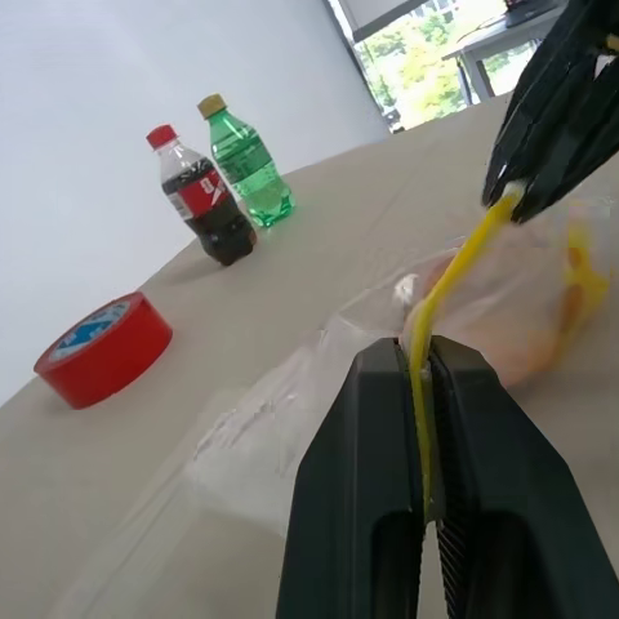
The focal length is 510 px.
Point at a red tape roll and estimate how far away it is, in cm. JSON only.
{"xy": [106, 351], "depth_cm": 43.8}
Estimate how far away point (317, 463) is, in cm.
6.6
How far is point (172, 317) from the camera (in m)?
0.537
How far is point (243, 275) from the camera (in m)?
0.536
